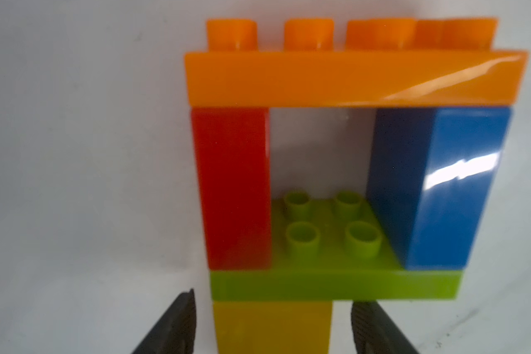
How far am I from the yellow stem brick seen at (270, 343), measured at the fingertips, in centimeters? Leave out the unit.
1.8

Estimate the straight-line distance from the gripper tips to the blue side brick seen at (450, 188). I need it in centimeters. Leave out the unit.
6.7

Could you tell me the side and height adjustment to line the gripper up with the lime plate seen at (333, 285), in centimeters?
1.4 right, 2.9 up

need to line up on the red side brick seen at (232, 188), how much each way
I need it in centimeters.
0.9 left, 5.4 up

